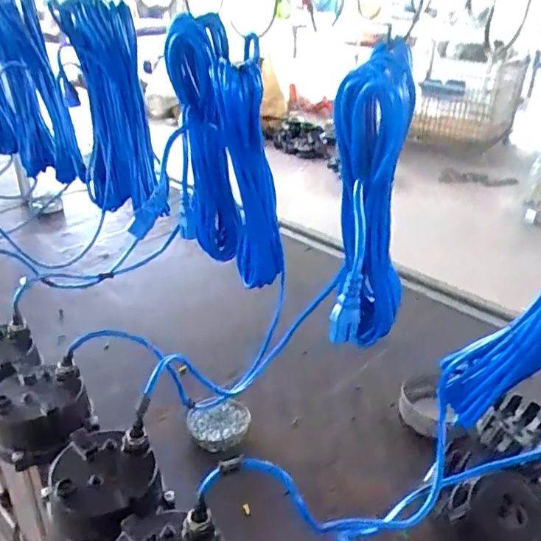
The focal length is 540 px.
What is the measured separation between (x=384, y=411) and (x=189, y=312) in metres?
0.648

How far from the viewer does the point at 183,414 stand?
3.150ft

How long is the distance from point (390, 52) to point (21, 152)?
40.14 inches

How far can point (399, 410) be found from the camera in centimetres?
101.1

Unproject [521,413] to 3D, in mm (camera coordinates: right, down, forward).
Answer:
(427, 243, 925)

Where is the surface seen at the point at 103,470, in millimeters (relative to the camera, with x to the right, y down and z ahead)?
(-178, 213, 580)

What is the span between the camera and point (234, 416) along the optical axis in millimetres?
957

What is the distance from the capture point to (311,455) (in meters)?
0.957

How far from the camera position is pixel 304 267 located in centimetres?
157.1

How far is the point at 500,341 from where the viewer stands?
1.805ft

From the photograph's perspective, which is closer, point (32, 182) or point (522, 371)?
point (522, 371)

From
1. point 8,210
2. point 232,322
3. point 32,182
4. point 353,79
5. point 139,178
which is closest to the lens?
point 353,79

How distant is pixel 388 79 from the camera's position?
52.0 centimetres

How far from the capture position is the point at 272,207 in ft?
2.585

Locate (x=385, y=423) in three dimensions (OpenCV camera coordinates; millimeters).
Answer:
(211, 280, 995)

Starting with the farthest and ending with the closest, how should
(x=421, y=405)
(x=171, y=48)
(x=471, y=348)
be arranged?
(x=421, y=405) → (x=171, y=48) → (x=471, y=348)

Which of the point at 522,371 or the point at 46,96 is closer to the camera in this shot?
the point at 522,371

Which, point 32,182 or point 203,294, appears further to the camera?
point 203,294

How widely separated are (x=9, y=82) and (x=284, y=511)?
0.921 metres

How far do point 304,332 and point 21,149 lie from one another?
77.1cm

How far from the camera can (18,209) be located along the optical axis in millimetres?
1572

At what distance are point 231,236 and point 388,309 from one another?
0.969 ft

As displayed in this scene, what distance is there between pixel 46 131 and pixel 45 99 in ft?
0.543
